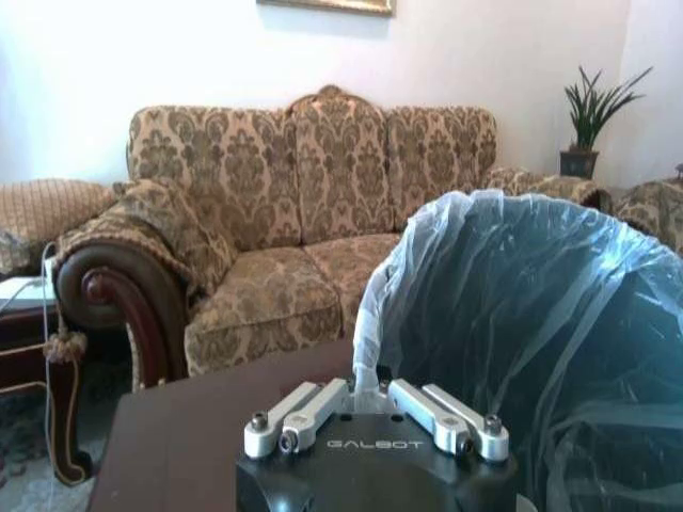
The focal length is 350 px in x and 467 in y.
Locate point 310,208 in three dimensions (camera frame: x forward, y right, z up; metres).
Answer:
(1.782, -0.174, 0.194)

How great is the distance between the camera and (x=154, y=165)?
1.518 metres

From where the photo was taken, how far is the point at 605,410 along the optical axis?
0.268m

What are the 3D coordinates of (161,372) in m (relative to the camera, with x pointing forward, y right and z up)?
(1.119, -0.588, -0.276)

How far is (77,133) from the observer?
1.658 meters

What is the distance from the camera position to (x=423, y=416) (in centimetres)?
17.9

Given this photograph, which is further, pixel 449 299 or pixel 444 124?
pixel 444 124

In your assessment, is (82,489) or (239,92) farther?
(239,92)

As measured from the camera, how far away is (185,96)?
5.878 feet

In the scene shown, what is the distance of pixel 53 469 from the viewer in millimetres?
1145

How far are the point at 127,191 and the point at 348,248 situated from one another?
896 millimetres

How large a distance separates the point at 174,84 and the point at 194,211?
2.487 ft

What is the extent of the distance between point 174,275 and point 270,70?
3.742 ft

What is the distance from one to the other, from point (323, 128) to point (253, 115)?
0.354 metres

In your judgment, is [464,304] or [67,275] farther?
[67,275]

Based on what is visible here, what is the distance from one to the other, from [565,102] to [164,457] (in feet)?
10.509

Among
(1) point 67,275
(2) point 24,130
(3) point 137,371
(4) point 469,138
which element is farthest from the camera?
(4) point 469,138

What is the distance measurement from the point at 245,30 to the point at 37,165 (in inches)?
43.58

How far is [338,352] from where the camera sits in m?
0.854

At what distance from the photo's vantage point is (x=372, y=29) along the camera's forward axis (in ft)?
6.843

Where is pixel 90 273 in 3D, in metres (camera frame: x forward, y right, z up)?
(1.007, -0.738, -0.032)

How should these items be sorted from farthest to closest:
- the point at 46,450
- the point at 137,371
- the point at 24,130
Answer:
the point at 24,130 > the point at 46,450 > the point at 137,371

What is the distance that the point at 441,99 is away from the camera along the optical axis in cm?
232.8
